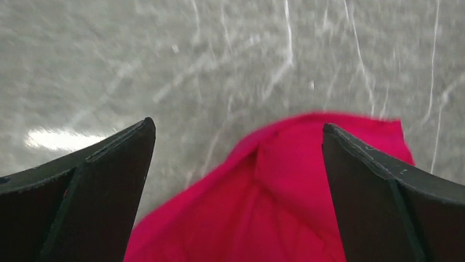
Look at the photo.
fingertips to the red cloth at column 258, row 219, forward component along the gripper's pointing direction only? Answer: 2.0 centimeters
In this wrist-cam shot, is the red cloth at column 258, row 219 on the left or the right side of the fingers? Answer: Right
